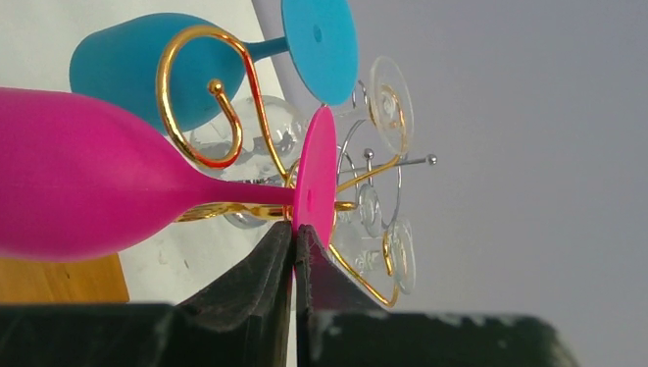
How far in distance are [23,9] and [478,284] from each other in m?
0.80

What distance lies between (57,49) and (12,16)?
4.8 centimetres

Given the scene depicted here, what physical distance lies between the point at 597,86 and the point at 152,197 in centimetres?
62.4

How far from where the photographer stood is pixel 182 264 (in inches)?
21.79

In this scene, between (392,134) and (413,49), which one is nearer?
(392,134)

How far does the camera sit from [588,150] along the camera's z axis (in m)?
0.62

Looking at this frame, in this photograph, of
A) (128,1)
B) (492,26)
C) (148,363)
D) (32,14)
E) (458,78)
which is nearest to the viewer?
(148,363)

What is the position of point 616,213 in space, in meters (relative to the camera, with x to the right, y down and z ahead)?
(0.440, 0.045, 0.647)

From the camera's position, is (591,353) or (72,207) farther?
(591,353)

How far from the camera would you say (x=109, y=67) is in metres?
0.26

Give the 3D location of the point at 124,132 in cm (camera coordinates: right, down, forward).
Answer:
(-7.3, -1.8, 15.2)

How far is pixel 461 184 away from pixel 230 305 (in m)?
0.70

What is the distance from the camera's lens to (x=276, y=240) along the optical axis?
0.396ft

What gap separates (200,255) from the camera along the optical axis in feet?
1.91

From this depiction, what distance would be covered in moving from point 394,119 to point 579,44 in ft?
1.36

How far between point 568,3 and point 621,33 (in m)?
0.07

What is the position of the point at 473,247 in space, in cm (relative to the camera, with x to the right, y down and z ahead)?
(27.2, 11.7, 77.9)

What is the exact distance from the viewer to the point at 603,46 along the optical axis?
1.825ft

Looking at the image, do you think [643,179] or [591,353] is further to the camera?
[591,353]

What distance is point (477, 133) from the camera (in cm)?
68.1

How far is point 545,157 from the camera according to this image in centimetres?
65.3

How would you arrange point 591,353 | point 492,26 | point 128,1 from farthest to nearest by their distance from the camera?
point 591,353, point 492,26, point 128,1

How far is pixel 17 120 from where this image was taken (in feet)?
0.48
